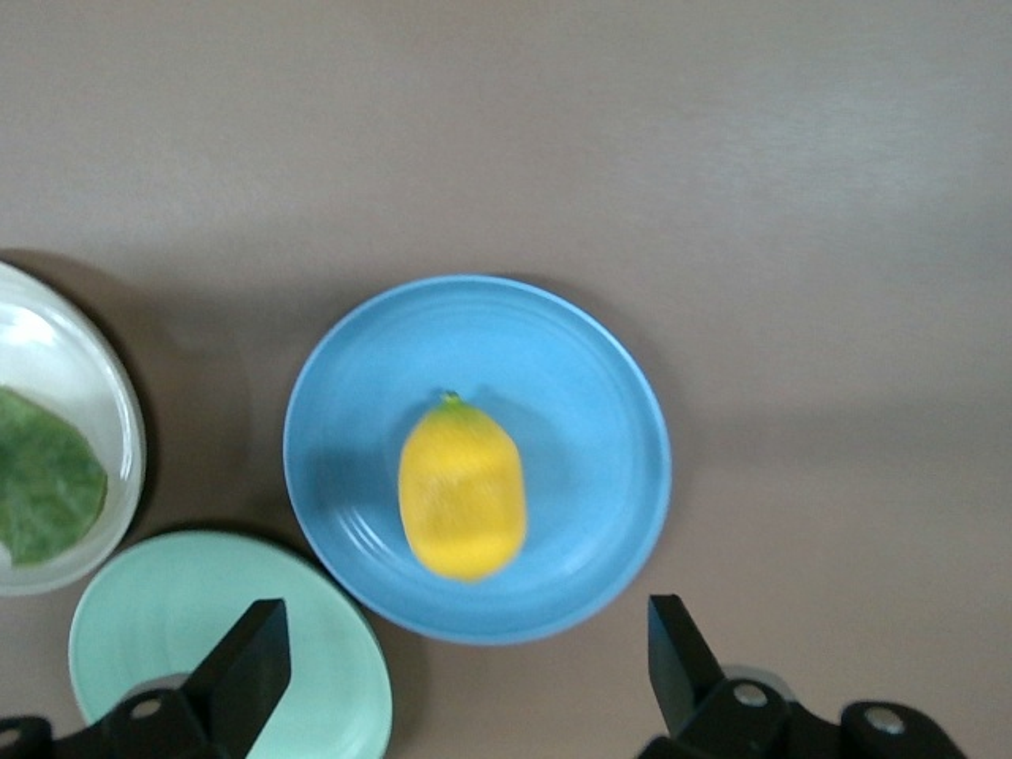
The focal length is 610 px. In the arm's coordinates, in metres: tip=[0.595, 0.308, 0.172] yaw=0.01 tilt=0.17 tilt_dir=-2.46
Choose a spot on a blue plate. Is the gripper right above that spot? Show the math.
Blue plate: pixel (592, 413)
Where the gripper would land: (525, 429)
Gap right in the picture ≈ 0.034 m
Gap up in the picture ≈ 0.010 m
Picture right, in the arm's axes = (cos(yaw), sin(yaw)) = (cos(0.01), sin(0.01)) = (1.000, 0.010)
Picture up, in the arm's axes = (-sin(yaw), cos(yaw)) = (-0.010, 1.000)
Move = gap right × picture right + gap up × picture up = 0.034 × (1.000, 0.010) + 0.010 × (-0.010, 1.000) = (0.034, 0.010) m
New position = tip + move = (0.595, 0.308) + (0.034, 0.010) = (0.629, 0.318) m
Distance to move = √(0.034² + 0.010²) = 0.035 m
Lined up (within 0.02 m)? 0.035 ≥ 0.02, so no
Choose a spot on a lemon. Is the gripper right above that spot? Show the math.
Lemon: pixel (462, 492)
Where the gripper would land: (525, 429)
Gap right in the picture ≈ -0.024 m
Gap up in the picture ≈ -0.016 m
Picture right, in the arm's axes = (cos(yaw), sin(yaw)) = (cos(0.01), sin(0.01)) = (1.000, 0.010)
Picture up, in the arm's axes = (-sin(yaw), cos(yaw)) = (-0.010, 1.000)
Move = gap right × picture right + gap up × picture up = -0.024 × (1.000, 0.010) + (-0.016) × (-0.010, 1.000) = (-0.024, -0.016) m
New position = tip + move = (0.595, 0.308) + (-0.024, -0.016) = (0.571, 0.292) m
Distance to move = √((-0.024)² + (-0.016)²) = 0.029 m
Lined up (within 0.02 m)? 0.029 ≥ 0.02, so no
